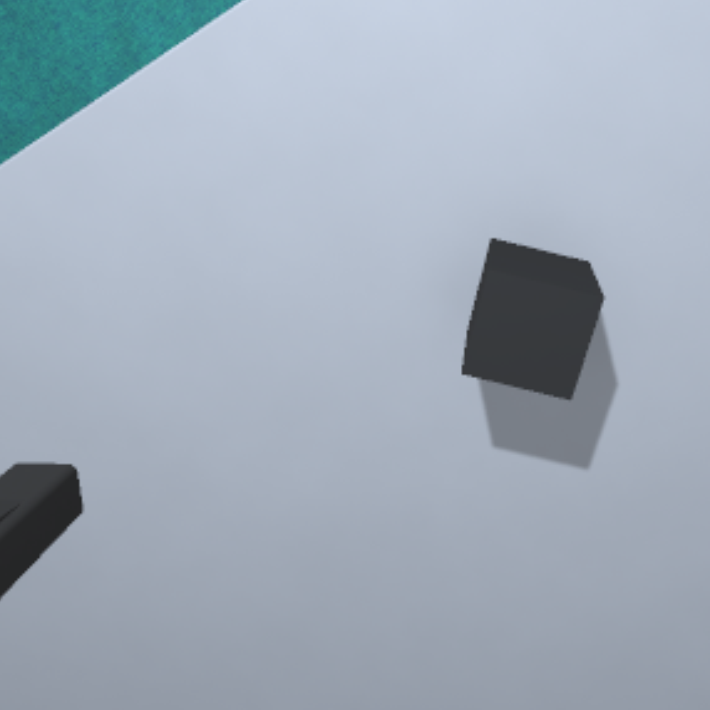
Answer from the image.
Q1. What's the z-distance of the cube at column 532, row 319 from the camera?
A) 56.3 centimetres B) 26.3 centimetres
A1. B

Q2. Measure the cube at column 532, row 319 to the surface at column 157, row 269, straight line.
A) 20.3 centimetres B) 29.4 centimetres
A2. A

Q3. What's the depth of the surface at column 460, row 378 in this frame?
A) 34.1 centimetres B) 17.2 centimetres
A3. A

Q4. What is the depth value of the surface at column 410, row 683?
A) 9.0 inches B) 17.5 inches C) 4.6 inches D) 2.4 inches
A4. B

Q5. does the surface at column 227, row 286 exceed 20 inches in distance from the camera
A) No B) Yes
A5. A

